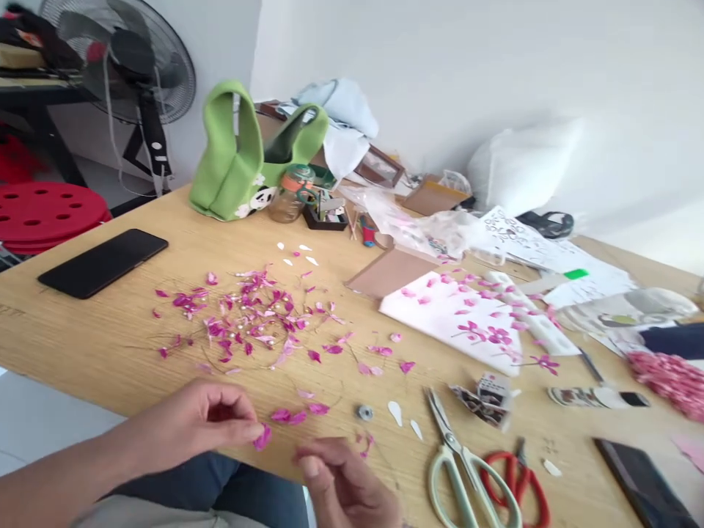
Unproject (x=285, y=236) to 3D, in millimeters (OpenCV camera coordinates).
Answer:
(-146, -82, 495)

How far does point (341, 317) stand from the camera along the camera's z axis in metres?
0.411

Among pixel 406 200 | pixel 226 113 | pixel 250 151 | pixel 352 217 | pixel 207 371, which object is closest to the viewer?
pixel 207 371

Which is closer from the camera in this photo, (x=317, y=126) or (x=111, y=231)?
(x=111, y=231)

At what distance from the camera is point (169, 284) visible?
0.979ft

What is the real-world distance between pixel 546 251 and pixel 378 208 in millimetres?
665

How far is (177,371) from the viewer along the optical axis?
23.5cm

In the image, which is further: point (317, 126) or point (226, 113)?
point (317, 126)

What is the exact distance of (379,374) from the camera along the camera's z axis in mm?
370

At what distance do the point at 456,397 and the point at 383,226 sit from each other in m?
0.425

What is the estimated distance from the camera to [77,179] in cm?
70.3

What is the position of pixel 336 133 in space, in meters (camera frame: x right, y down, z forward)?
(-0.039, -0.411, 0.556)

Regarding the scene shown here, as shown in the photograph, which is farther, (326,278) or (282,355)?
(326,278)

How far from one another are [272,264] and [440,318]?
337 millimetres

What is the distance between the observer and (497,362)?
497 mm

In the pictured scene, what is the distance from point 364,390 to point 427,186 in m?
0.768

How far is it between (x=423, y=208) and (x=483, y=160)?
370 mm

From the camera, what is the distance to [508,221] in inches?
38.64

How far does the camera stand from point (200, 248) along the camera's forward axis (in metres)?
0.366

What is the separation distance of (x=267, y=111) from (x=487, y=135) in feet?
2.792

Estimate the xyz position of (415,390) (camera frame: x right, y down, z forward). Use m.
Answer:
(0.087, 0.248, 0.382)

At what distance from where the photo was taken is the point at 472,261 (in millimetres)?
777

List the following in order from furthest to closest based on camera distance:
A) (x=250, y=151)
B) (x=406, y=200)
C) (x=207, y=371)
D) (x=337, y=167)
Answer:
(x=406, y=200)
(x=337, y=167)
(x=250, y=151)
(x=207, y=371)
